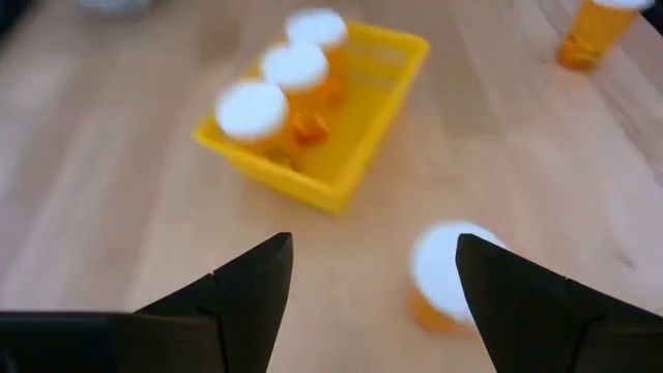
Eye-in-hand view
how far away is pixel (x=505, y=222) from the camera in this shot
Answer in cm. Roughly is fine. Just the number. 23
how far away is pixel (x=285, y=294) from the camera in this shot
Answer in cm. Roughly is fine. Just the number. 10
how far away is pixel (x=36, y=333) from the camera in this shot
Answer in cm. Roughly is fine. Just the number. 4
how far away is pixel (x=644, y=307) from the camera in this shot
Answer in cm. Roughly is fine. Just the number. 20
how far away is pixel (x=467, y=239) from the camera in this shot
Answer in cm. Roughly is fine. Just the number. 10
